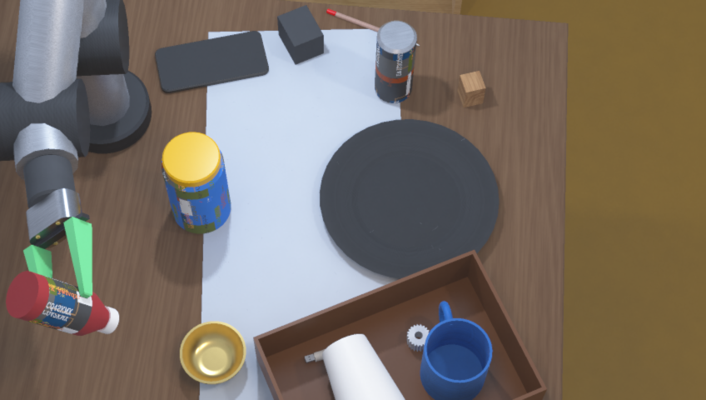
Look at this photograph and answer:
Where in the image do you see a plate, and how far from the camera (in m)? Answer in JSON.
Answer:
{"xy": [408, 197], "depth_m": 1.735}

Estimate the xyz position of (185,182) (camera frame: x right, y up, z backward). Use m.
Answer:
(-0.207, 0.021, -1.582)

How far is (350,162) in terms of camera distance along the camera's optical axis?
5.738 feet

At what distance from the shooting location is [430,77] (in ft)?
6.00

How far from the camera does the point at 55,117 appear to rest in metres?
1.52

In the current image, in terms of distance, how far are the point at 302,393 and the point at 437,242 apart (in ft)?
0.89

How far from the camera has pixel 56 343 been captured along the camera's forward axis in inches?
64.58

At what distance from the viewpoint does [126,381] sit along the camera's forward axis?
63.73 inches

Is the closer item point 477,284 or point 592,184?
point 477,284

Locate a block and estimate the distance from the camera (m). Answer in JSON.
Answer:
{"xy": [471, 88], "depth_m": 1.773}

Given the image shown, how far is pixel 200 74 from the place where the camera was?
181.4cm

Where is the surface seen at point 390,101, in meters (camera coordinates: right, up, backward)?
(0.052, 0.138, -1.796)

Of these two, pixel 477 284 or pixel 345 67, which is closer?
pixel 477 284

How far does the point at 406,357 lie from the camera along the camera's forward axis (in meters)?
1.63

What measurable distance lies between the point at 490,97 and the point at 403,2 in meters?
1.20

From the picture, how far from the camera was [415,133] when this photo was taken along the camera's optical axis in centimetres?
177.0

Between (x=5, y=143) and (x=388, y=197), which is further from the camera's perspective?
(x=388, y=197)

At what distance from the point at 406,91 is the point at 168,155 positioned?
37.0 centimetres

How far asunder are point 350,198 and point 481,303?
227 millimetres
